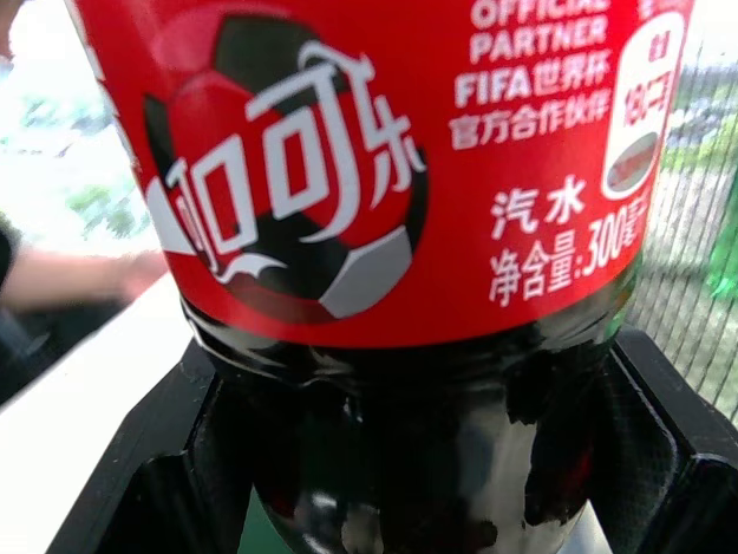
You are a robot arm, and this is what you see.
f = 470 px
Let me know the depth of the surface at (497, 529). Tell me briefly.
Maybe 65 millimeters.
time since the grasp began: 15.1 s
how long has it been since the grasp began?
it's been 15.1 seconds since the grasp began.
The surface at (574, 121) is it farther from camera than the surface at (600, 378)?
No
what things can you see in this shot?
there's a dark bottle with a red label, black gripper jaws, a white surface, a blurry arm on the left and a wire mesh on the right.
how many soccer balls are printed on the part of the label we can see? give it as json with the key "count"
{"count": 1}
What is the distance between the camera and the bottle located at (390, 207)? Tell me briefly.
Its depth is about 49 millimeters.
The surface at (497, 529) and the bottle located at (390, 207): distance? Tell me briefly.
It comes to 49 millimeters.
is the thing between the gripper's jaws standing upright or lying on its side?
standing upright
